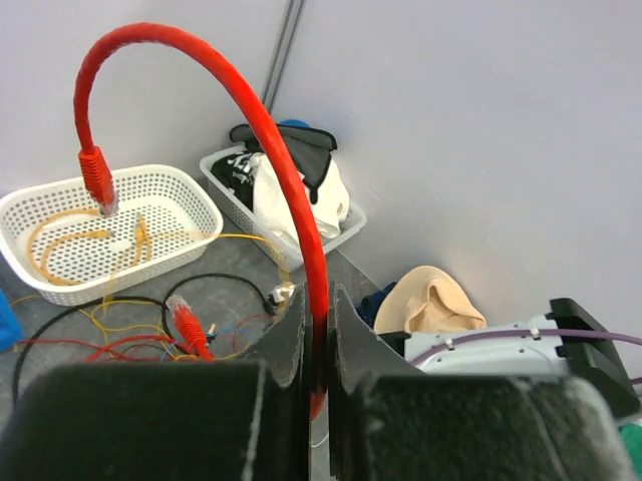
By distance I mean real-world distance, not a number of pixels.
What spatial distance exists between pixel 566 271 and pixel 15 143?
97.3cm

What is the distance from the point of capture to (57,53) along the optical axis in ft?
1.89

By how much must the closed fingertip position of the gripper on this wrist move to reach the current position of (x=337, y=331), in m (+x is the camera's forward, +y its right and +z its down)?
(-0.054, 0.004, 0.003)

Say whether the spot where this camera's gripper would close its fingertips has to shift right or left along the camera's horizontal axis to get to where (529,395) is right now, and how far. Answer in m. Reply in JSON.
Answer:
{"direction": "right", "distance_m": 0.018}

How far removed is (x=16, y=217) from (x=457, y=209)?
82.5cm

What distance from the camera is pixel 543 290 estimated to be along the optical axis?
768mm

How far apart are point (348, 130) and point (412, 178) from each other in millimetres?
187

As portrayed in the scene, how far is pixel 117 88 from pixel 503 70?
67.0 centimetres

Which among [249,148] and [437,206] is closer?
[437,206]

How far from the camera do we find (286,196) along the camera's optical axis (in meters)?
0.10

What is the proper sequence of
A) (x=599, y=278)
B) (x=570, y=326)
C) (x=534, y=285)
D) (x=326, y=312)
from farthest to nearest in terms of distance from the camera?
1. (x=534, y=285)
2. (x=599, y=278)
3. (x=570, y=326)
4. (x=326, y=312)

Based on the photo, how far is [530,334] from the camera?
449 millimetres

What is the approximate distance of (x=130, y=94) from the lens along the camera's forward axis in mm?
712

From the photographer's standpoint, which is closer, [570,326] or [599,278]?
[570,326]

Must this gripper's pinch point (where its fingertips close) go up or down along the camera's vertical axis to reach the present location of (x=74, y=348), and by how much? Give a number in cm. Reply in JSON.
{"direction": "down", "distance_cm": 15.1}

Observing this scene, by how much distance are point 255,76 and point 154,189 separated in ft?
1.15

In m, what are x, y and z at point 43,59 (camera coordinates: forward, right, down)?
(0.568, -0.413, -0.267)

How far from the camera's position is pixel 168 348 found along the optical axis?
2.212ft

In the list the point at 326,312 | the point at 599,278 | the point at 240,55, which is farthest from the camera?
the point at 240,55

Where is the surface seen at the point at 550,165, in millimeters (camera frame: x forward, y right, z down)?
(680, 390, -133)

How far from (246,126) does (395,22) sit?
41.6cm

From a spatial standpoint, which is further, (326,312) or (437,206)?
(437,206)

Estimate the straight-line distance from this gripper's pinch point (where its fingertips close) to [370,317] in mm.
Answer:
710

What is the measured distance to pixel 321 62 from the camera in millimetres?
874

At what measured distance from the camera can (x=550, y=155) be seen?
67.4 centimetres

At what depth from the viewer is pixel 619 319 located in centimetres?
70.4

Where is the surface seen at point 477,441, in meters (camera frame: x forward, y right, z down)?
(0.029, 0.011, 0.015)
